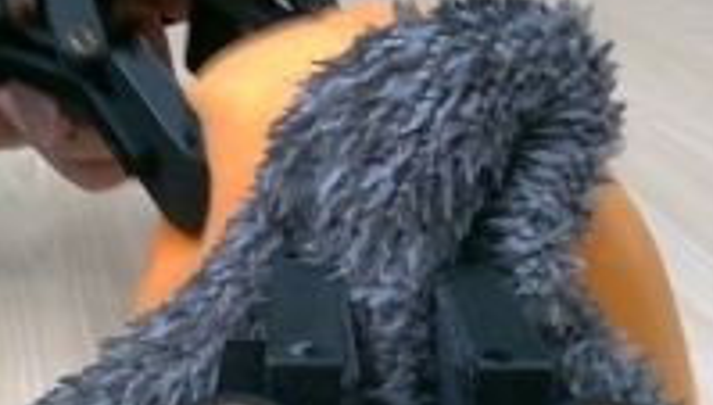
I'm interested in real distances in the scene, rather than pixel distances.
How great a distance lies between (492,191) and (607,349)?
23 mm

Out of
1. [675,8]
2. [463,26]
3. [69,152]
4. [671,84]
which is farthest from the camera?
[675,8]

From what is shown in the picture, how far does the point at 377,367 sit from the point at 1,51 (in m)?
0.121

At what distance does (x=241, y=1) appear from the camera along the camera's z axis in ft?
0.692

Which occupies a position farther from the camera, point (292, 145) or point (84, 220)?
point (84, 220)

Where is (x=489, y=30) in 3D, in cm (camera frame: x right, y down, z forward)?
(1.6, -2.1, 9.7)

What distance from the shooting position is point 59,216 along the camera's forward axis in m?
0.370

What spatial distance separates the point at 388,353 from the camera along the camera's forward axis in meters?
0.084

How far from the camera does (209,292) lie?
0.091 m

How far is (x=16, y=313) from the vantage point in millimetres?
315

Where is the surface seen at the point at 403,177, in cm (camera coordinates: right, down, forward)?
(0.5, -0.3, 8.7)

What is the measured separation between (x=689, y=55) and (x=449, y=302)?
40.2 centimetres

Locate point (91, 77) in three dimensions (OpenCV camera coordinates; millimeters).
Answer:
(-53, -25, 154)

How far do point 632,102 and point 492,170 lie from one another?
33.8cm

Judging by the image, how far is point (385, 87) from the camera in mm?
91

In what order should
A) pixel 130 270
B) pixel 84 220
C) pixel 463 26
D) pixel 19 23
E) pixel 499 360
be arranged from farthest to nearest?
pixel 84 220 → pixel 130 270 → pixel 19 23 → pixel 463 26 → pixel 499 360

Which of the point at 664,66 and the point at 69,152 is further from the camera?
the point at 664,66

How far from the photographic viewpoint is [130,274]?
0.331 meters

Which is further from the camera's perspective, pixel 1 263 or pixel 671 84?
pixel 671 84

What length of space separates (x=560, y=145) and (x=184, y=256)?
3.40 inches

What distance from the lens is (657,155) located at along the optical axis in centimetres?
36.6

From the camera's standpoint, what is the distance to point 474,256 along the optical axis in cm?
9.3

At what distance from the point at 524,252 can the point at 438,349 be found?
18mm
